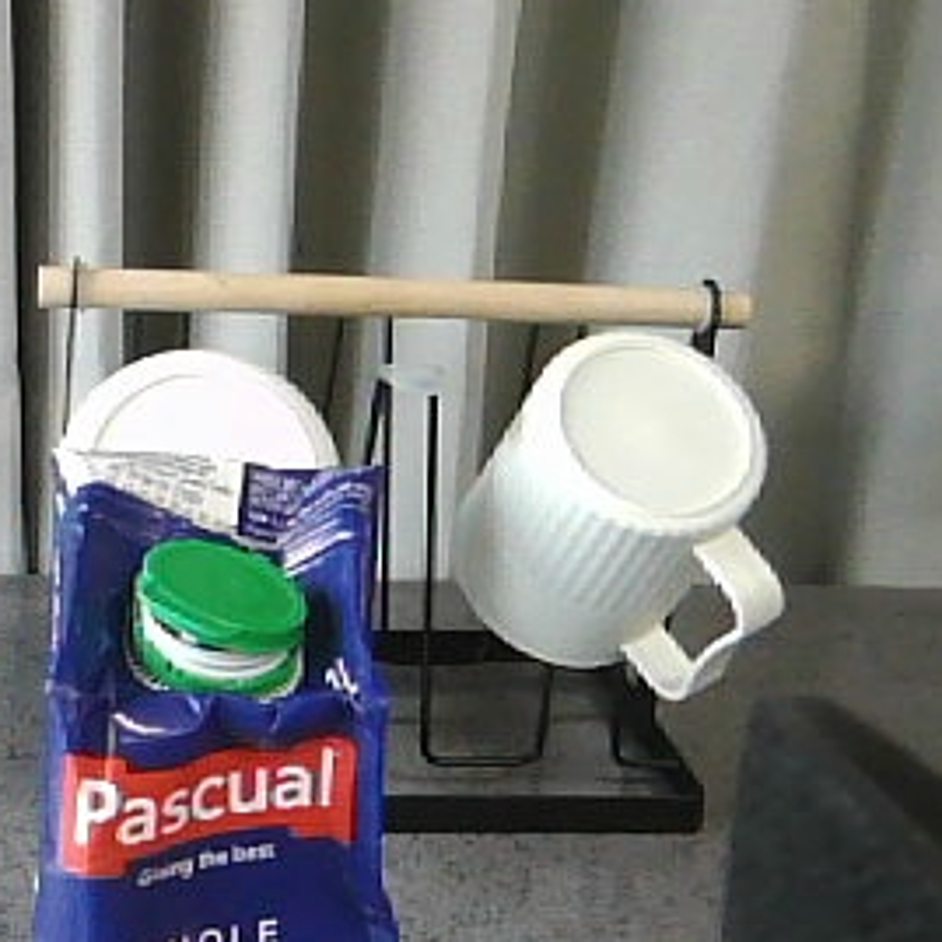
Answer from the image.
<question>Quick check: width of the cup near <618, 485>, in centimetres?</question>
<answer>around 9.8 centimetres</answer>
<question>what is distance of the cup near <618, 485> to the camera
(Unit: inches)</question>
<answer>around 20.8 inches</answer>
